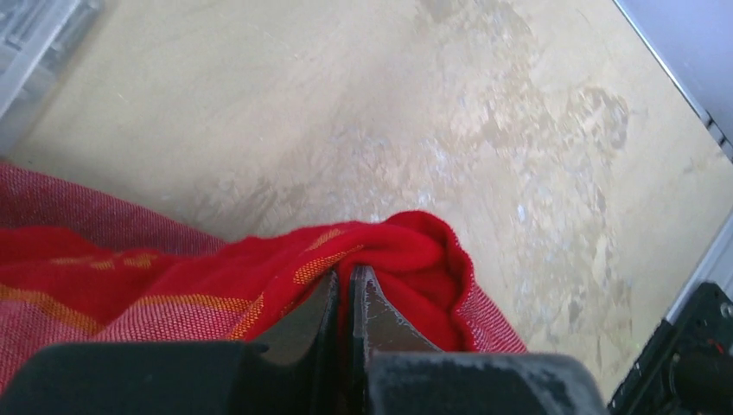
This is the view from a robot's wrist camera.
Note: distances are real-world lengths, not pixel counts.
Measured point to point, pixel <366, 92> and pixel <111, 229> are 8.3 in apart.
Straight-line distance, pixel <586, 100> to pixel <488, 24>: 5.1 in.
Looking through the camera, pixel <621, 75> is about 15.5 in away.
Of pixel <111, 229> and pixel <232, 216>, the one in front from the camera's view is pixel <111, 229>.
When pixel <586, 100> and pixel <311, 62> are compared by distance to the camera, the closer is pixel <311, 62>.
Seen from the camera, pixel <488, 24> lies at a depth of 13.8 in.
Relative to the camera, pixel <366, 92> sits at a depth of 12.4 in.
